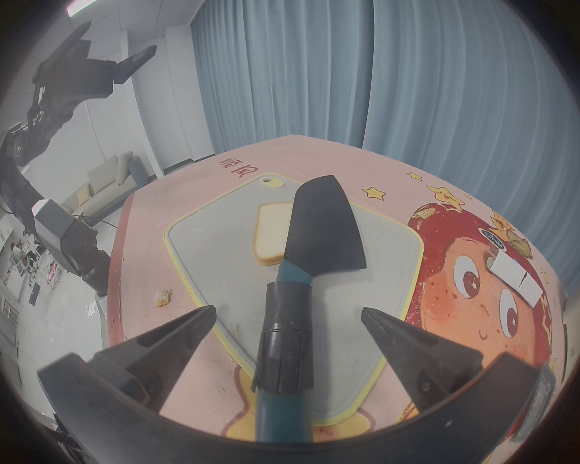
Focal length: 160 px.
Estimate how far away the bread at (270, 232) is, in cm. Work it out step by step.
Physical size ≈ 3.3 cm
Edges: (254, 230), (287, 235)
Size in pixels = √((287 − 254)² + (235 − 230)²) = 33 px
Distance = focal length × physical size / size in pixels = 160 × 3.3 / 33 = 16.0 cm
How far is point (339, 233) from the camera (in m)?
0.139
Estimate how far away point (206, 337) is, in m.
0.091
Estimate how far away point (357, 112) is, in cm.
68.8
